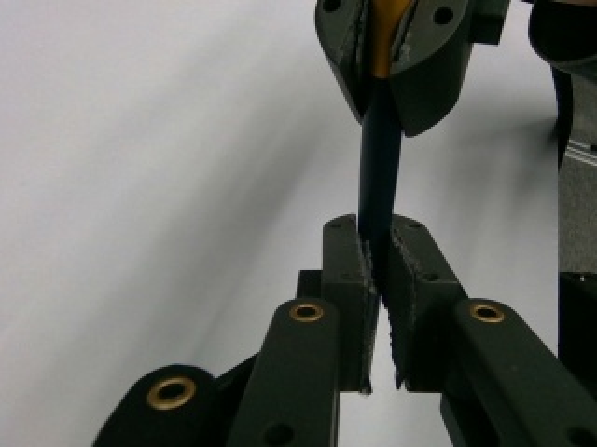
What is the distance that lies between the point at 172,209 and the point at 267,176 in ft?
0.191

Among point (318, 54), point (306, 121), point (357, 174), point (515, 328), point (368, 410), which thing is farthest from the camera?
point (318, 54)

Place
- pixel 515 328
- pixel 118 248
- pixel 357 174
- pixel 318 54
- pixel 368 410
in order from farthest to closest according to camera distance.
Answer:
1. pixel 318 54
2. pixel 357 174
3. pixel 118 248
4. pixel 368 410
5. pixel 515 328

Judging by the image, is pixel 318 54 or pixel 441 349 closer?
pixel 441 349

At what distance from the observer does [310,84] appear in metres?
0.304

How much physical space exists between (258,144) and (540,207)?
18.8 cm

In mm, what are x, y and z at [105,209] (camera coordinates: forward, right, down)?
(231, -104, -8)

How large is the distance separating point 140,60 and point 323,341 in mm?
306

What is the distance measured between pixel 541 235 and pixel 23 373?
27.7 cm

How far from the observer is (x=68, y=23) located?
0.329m

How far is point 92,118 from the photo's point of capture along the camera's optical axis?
0.271m

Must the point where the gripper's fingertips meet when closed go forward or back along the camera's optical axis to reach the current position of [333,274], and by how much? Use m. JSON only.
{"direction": "back", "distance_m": 0.031}

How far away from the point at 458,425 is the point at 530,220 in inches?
8.62

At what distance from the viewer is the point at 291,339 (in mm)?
64

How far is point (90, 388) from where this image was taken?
17.8cm

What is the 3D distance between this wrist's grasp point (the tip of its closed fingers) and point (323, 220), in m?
0.123

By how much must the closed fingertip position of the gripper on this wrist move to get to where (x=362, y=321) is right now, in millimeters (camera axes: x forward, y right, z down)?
(-34, -8, 12)

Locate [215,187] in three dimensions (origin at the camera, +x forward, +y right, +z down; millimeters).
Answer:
(243, -48, -21)

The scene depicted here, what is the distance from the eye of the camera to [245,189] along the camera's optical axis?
0.244 meters

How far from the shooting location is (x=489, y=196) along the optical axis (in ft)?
0.827

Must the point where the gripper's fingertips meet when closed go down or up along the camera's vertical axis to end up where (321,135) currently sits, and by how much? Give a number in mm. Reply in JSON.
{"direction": "up", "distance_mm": 67}

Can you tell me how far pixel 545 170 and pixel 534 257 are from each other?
0.258 ft

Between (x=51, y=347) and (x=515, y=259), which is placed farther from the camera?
(x=515, y=259)

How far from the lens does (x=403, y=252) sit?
90 millimetres

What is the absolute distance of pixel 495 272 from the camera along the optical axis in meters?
0.220

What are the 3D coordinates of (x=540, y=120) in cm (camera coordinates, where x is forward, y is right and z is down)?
(29.9, 18.9, -8.1)

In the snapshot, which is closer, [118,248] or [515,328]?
[515,328]
